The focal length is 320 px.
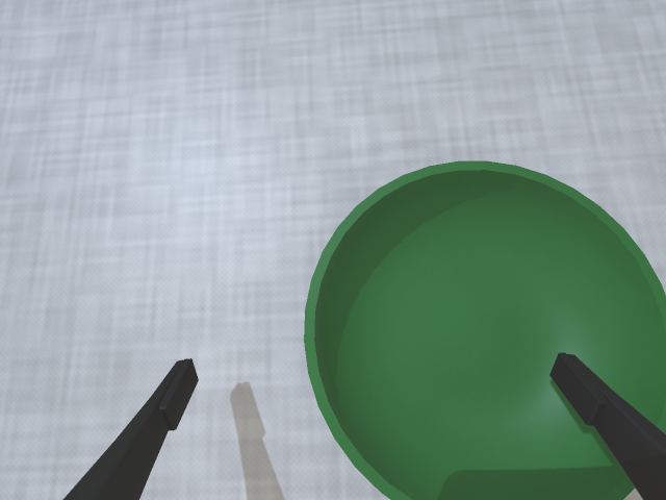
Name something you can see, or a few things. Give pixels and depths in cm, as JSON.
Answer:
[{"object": "bowl", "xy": [481, 335], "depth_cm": 11.0}]

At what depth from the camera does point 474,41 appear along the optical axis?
0.454ft

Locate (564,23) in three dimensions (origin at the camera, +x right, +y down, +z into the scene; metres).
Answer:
(0.099, -0.097, 0.138)

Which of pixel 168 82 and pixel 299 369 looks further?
pixel 168 82

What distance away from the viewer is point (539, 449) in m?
0.10

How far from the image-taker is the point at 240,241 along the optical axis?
0.12m

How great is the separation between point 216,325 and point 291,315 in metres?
0.03

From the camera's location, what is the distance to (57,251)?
0.421 feet

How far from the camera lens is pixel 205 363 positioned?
0.12 meters

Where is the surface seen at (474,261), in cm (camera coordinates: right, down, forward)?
(5.1, 0.4, 11.5)

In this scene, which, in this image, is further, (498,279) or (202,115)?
(202,115)

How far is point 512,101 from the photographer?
0.432ft

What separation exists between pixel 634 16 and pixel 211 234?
0.20m

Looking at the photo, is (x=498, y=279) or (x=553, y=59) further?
(x=553, y=59)

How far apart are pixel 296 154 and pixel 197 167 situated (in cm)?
4.1

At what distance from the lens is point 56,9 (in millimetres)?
153

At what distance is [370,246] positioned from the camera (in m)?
0.11
